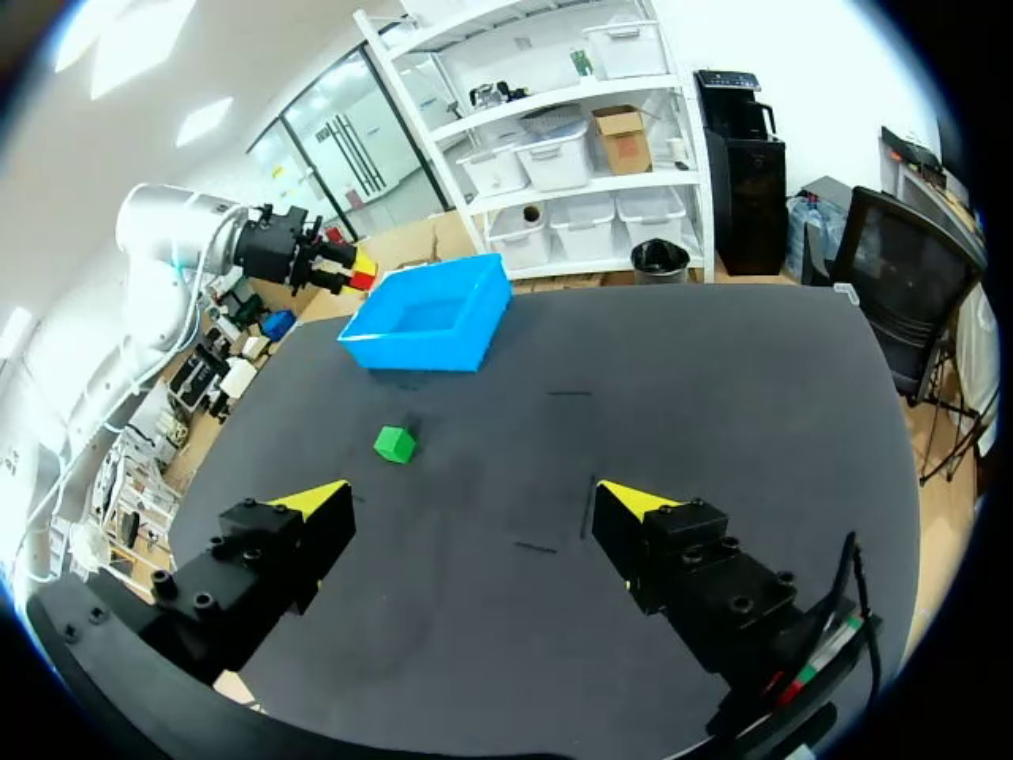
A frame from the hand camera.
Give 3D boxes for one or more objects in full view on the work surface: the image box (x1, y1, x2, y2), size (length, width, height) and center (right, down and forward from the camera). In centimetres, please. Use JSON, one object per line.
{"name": "green cube", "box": [374, 426, 416, 464], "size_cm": [3.3, 3.3, 2.7], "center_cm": [-12.2, 7.6, 35.6]}

